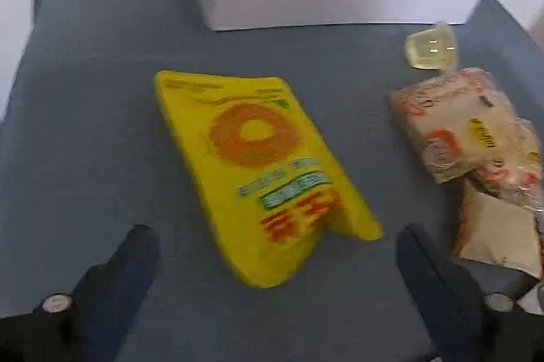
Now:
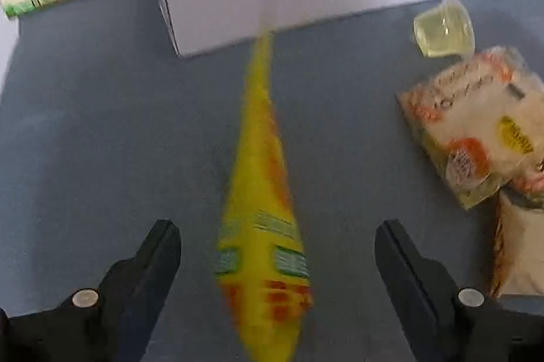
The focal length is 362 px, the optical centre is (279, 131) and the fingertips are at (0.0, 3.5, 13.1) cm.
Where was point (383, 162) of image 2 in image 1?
[374, 140]
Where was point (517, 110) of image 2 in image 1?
[485, 115]
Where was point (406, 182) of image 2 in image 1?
[391, 158]
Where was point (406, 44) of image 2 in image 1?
[399, 55]
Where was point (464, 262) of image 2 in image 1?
[435, 225]
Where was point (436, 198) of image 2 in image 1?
[415, 173]
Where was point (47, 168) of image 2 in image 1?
[76, 107]
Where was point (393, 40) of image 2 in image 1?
[390, 50]
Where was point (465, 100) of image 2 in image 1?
[444, 103]
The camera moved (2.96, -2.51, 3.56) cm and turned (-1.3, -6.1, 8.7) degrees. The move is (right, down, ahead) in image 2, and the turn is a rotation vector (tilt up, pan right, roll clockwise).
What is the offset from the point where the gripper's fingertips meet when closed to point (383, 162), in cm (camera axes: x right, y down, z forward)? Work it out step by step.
Same point in image 1: (374, 140)
Lens distortion: small
With the camera's turn undone = (374, 140) rotated by (1.3, 6.1, -8.7) degrees = (416, 114)
Shift in y = 114 - 162 = -48 px
Pixels from centre = 114 - 131 = -17 px
Depth = (focal length × move down - pixels from centre × move ahead) / shift = (362 × (-2.51) - (-17) × 3.56) / (-48) = (-908.62 - (-60.52)) / (-48) = -848.1 / (-48) = 17.7 cm
Right of the camera ≈ 5.3 cm
Down from the camera ≈ 1.6 cm
Offset = (right, down, depth) - fingertips = (5.3, 1.6, 17.7) - (0.0, 3.5, 13.1) = (5.3, -1.9, 4.6) cm
If I closed now, would that point be between the fingertips? no
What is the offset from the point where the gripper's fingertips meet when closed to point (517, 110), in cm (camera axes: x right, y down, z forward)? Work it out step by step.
Same point in image 1: (485, 115)
Lens distortion: too large to triangulate
Depth ≈ 15.3 cm
Right of the camera ≈ 12.0 cm
Down from the camera ≈ -1.1 cm
Offset = (right, down, depth) - fingertips = (12.0, -1.1, 15.3) - (0.0, 3.5, 13.1) = (12.0, -4.6, 2.2) cm
If I closed now, would that point be between the fingertips? no
